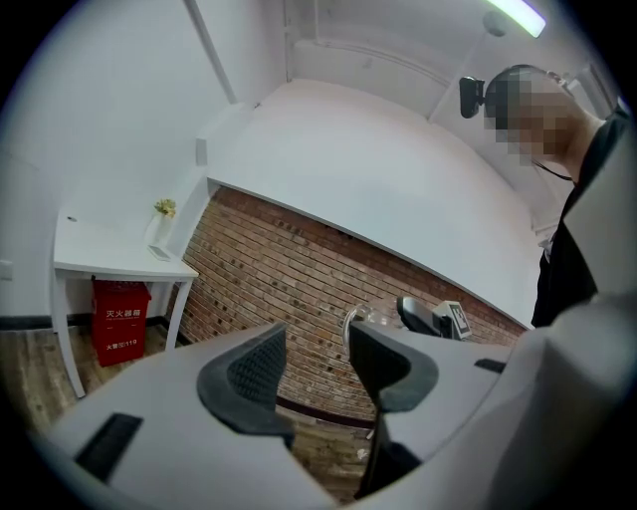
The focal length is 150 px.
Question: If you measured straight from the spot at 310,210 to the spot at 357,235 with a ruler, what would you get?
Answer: 352 mm

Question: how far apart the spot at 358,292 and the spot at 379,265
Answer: 250 mm

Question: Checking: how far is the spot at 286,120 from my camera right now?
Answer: 1081 mm

